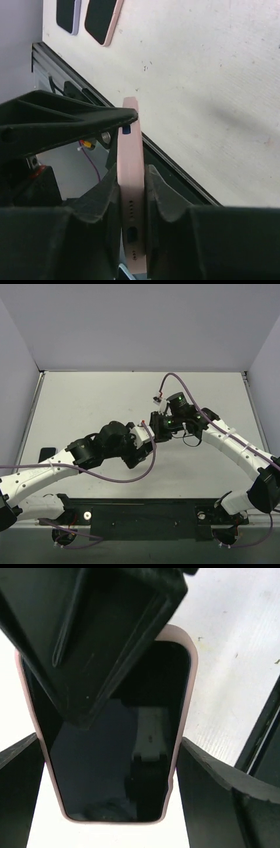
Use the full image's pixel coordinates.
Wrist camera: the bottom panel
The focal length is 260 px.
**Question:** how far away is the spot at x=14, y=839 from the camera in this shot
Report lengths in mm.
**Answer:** I'd estimate 100 mm.

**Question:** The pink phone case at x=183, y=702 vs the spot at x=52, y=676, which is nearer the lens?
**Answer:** The spot at x=52, y=676 sits closer.

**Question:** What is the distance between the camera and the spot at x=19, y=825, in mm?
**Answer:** Close to 105 mm.

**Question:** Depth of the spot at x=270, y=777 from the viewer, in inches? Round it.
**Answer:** The depth is 13 in.

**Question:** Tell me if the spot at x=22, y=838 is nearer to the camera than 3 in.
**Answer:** no

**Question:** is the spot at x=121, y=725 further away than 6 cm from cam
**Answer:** yes

